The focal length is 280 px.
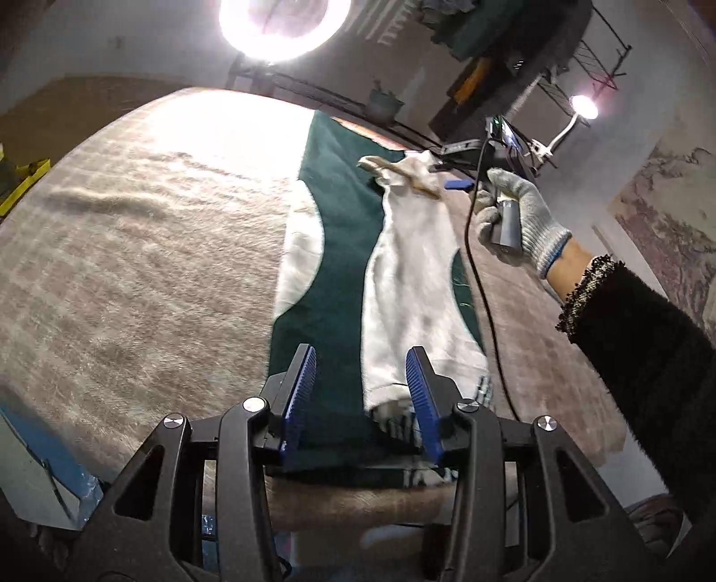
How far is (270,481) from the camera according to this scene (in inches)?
4.64

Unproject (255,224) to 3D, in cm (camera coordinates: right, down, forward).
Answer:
(-9.5, -5.3, 23.5)

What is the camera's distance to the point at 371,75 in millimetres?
1143

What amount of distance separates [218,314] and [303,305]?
6.2 centimetres

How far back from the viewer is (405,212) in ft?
1.16

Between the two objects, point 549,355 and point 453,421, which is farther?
point 549,355

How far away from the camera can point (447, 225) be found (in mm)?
388

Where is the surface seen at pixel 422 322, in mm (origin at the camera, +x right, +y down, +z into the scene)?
(57, 35, 244)

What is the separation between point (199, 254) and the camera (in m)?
0.19

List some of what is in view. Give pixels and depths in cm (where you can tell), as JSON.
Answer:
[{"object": "long white strip", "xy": [416, 278], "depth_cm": 27.7}, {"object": "checked beige cloth", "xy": [134, 251], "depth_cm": 16.5}, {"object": "black cable", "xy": [479, 287]}]

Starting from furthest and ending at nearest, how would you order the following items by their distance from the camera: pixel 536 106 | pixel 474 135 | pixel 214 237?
1. pixel 536 106
2. pixel 474 135
3. pixel 214 237

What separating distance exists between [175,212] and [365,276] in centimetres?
18.6

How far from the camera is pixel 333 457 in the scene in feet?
0.45

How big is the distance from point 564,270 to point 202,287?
12.86 inches

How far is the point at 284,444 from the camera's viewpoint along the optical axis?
0.209 ft

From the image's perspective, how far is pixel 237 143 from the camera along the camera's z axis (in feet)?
1.02

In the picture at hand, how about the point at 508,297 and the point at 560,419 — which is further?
the point at 508,297

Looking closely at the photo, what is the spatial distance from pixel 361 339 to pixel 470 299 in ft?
0.53
